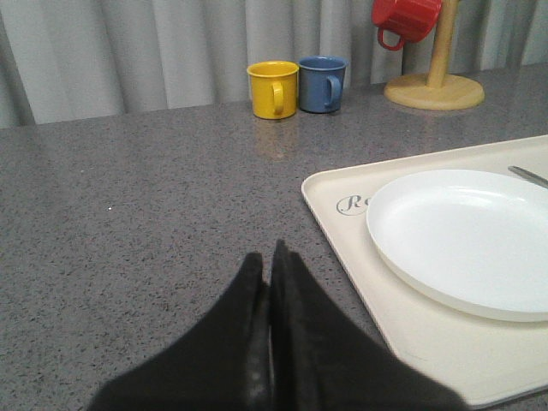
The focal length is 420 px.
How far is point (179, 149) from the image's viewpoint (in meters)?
0.546

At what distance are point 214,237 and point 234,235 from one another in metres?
0.018

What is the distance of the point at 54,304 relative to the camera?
318mm

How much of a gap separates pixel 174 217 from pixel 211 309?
0.335 metres

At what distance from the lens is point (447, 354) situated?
0.870 ft

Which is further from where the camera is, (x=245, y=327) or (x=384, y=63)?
(x=384, y=63)

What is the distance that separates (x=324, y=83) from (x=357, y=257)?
0.327 m

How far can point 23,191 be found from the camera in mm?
467

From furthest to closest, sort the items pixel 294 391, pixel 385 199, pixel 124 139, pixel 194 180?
1. pixel 124 139
2. pixel 194 180
3. pixel 385 199
4. pixel 294 391

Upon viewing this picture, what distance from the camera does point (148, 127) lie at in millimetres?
614

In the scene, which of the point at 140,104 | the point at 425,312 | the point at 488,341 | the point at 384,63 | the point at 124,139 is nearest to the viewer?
the point at 488,341

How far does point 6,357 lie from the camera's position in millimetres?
278

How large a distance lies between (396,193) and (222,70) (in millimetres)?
396

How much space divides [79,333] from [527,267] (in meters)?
0.333

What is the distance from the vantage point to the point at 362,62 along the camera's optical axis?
0.731 m

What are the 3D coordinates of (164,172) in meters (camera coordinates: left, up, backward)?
(0.129, 0.016, -0.492)

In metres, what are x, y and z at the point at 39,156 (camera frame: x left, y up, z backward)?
(0.301, 0.039, -0.543)

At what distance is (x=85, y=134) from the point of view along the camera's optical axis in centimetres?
59.7

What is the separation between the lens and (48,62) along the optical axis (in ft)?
1.967

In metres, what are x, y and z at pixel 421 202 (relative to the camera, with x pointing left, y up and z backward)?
(-0.141, -0.015, -0.404)

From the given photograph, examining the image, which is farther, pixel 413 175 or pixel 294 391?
pixel 413 175

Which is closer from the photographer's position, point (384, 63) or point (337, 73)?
point (337, 73)

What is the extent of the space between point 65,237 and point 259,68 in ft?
1.210
